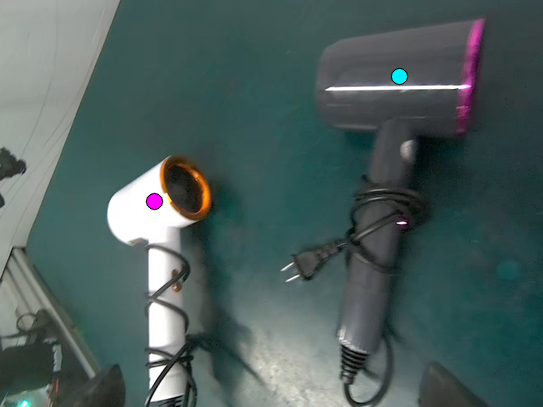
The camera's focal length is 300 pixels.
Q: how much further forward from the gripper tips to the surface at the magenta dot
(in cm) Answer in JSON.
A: {"estimate_cm": 23.7}
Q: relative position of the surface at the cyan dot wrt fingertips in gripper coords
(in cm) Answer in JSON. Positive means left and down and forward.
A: {"left_cm": -9.5, "down_cm": -7.1, "forward_cm": 18.0}
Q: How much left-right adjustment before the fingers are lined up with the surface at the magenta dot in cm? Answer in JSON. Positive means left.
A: {"left_cm": 12.8}
